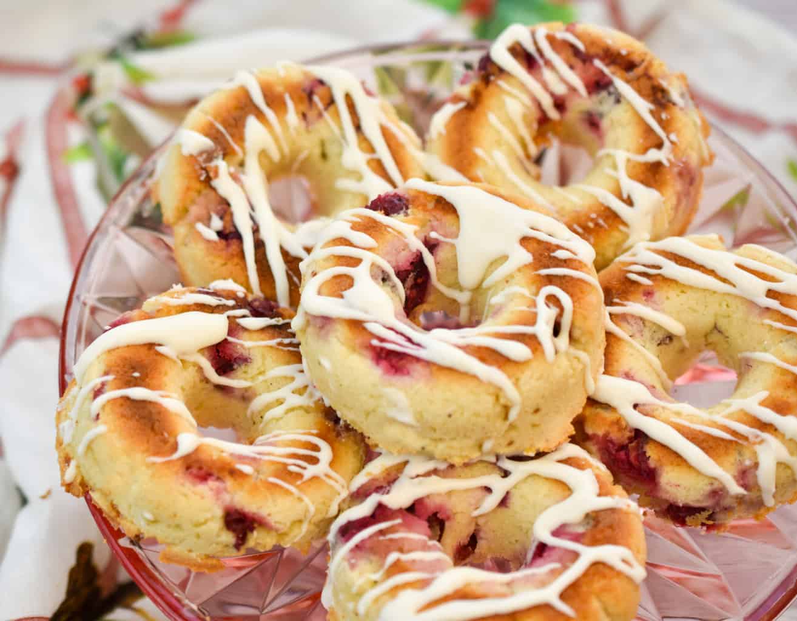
Q: Tell me the width of the donut hole at x=705, y=382 in the real world. (in inches)
A: 0.7 inches
Q: How long is the red cranberry piece at x=414, y=282, measured along its longest visible side? (in inches)
A: 0.6 inches
Q: Find the distance between the red cranberry piece at x=414, y=282 and the camera. (in inches)
A: 12.3 inches
Q: So how far away from us is the donut hole at x=705, y=382 in this picture? (in inches)
A: 14.0 inches
